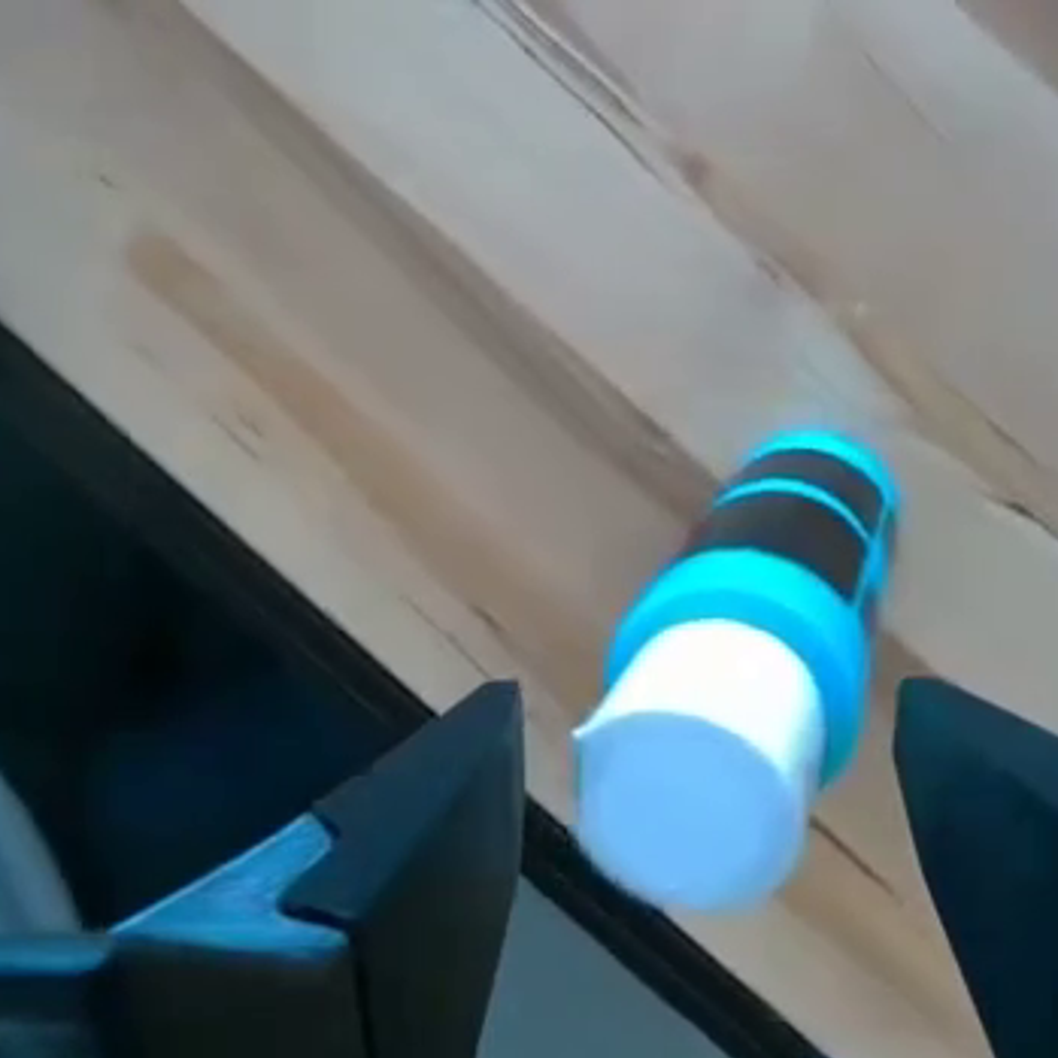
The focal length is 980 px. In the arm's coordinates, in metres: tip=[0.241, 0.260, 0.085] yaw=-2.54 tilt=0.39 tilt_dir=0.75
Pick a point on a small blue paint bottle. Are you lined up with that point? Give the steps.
Small blue paint bottle: pixel (719, 729)
Going straight down, the gripper lands at: (728, 713)
Error right in the picture ≈ 0.001 m
Error up in the picture ≈ 0.003 m
Picture right, in the arm's axes = (cos(yaw), sin(yaw)) = (cos(-2.54), sin(-2.54)) = (-0.824, -0.566)
Picture up, in the arm's axes = (-sin(yaw), cos(yaw)) = (0.566, -0.824)
Move = error right * picture right + error up * picture up = 0.001 * (-0.824, -0.566) + 0.003 * (0.566, -0.824) = (0.001, -0.003) m
Goal = tip + move = (0.241, 0.260) + (0.001, -0.003) = (0.242, 0.257) m
Distance to move = sqrt(0.001^2 + (-0.003)^2) = 0.003 m
Lined up (within 0.02 m)? 0.003 < 0.02, so yes
